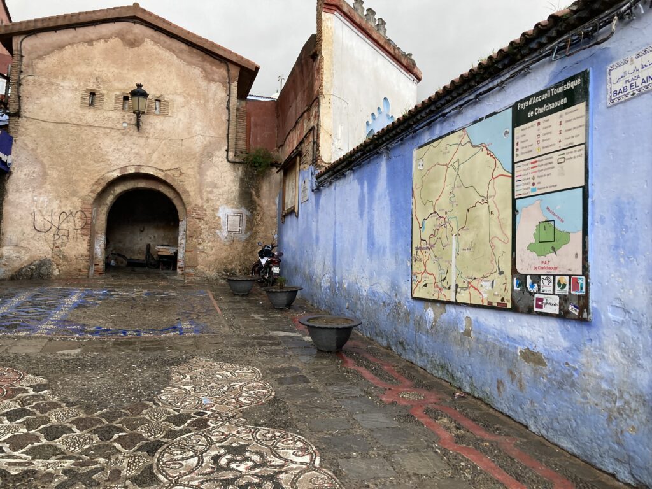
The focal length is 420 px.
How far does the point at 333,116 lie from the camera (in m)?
9.04

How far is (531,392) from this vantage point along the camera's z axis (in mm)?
2932

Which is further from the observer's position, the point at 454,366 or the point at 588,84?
the point at 454,366

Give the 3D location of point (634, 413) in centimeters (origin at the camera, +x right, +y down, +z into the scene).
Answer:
(167, 91, 226)

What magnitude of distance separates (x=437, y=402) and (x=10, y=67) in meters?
13.8

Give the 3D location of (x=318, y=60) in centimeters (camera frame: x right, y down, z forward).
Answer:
(-17, -403, 914)

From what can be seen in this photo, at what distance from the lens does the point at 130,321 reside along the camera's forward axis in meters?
6.43

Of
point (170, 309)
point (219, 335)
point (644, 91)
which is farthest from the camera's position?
point (170, 309)

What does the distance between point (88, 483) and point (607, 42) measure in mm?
3875

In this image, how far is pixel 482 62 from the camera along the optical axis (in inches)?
138

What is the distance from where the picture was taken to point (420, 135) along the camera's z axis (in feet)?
15.2

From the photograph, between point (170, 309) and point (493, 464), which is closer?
point (493, 464)

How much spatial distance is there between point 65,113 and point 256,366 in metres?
10.5

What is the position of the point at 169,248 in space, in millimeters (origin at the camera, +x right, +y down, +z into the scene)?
(-5724, 128, 15305)

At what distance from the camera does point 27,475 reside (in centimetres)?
222

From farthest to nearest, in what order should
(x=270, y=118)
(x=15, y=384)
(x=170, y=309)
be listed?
1. (x=270, y=118)
2. (x=170, y=309)
3. (x=15, y=384)

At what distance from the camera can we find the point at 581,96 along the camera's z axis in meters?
2.68

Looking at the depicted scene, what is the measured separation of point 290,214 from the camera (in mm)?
10930

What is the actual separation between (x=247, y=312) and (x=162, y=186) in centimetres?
639

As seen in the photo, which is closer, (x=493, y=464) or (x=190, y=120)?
(x=493, y=464)

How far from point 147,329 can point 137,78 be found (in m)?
8.80

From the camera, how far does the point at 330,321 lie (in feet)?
16.6

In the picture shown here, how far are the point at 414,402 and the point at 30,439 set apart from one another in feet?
8.94
